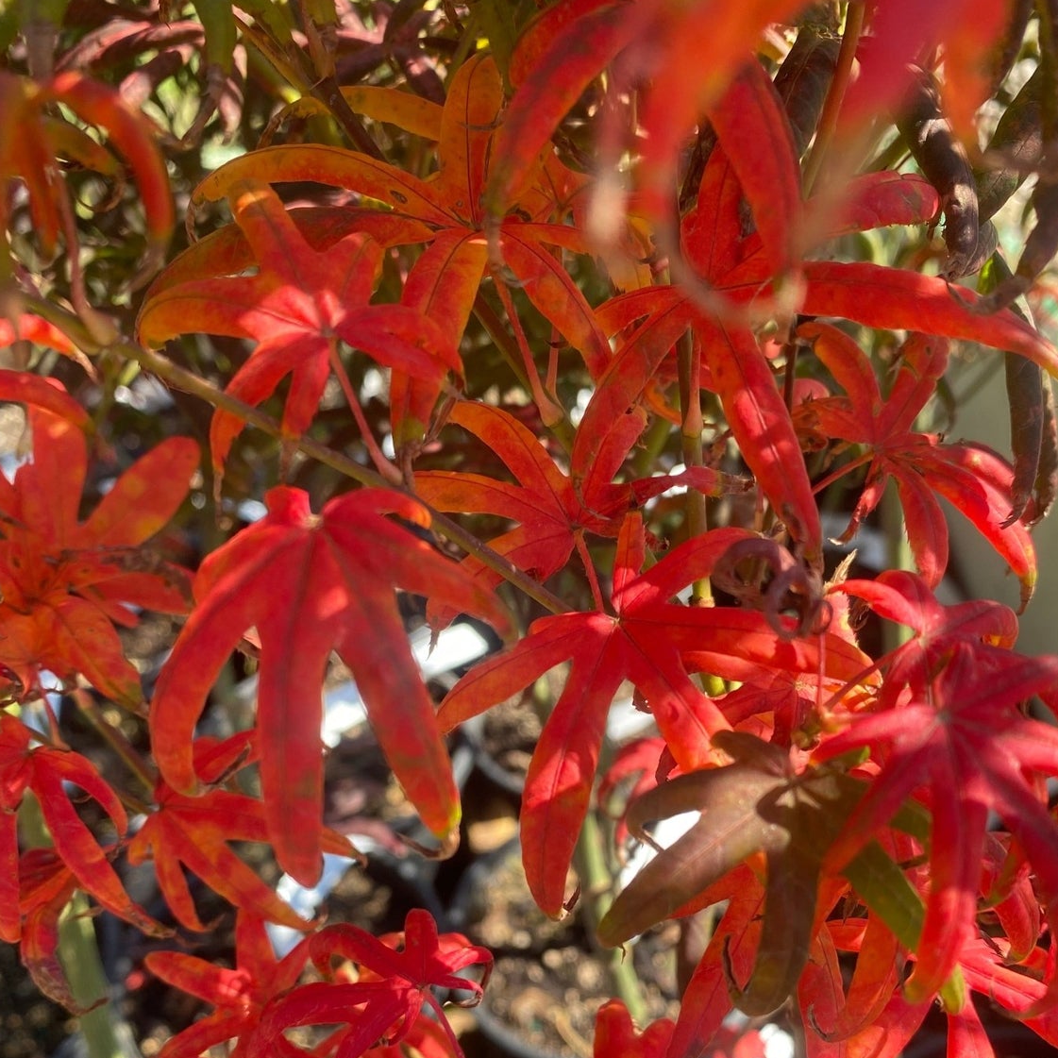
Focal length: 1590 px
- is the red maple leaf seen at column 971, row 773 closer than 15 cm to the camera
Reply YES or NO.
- NO.
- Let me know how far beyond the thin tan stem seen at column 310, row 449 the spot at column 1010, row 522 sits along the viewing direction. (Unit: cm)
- Just about 5.1 cm.
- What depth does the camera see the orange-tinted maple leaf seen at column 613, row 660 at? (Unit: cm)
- 35.8 cm from the camera.
